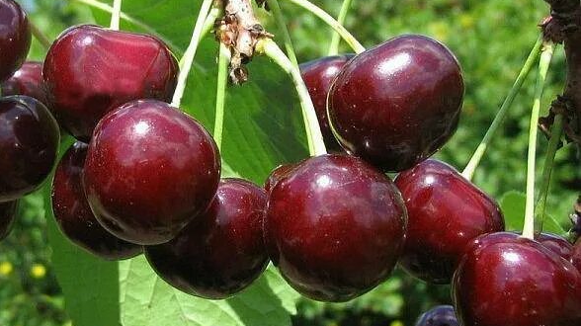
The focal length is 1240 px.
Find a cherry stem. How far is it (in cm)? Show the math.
Position in the image: (535, 136)
Endpoints: (525, 235), (544, 41)
Span in the image = √((544 − 525)² + (235 − 41)²) = 195 px
Physical span ≈ 3.2 cm
Depth = focal length × physical span ÷ span in the image = 1240 × 3.2 ÷ 195 = 20.3 cm
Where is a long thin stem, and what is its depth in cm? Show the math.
Position in the image: (502, 112)
Endpoints: (465, 178), (541, 40)
Span in the image = √((541 − 465)² + (178 − 40)²) = 158 px
Physical span ≈ 2.6 cm
Depth = focal length × physical span ÷ span in the image = 1240 × 2.6 ÷ 158 = 20.4 cm
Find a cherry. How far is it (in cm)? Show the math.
Position in the image: (335, 227)
Endpoints: (332, 300), (338, 154)
Span in the image = √((338 − 332)² + (300 − 154)²) = 146 px
Physical span ≈ 2.0 cm
Depth = focal length × physical span ÷ span in the image = 1240 × 2.0 ÷ 146 = 17.0 cm
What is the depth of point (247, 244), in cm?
18.6
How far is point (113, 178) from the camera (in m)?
0.176
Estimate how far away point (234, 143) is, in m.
0.252
